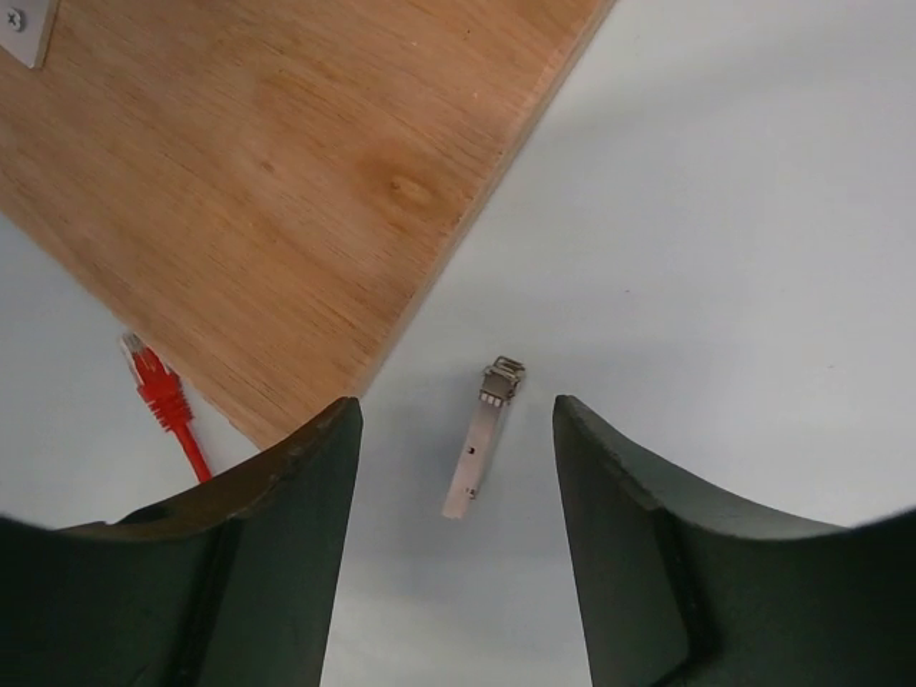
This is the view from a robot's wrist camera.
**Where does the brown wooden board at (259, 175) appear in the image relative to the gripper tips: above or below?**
Above

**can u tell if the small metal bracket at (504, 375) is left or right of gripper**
right

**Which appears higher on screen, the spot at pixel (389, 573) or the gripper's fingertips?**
The gripper's fingertips

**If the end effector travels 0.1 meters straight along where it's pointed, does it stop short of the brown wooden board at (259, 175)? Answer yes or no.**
No

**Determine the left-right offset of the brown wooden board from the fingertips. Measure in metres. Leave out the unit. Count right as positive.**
-0.064

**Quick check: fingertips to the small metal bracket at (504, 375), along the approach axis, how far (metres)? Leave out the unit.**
0.022

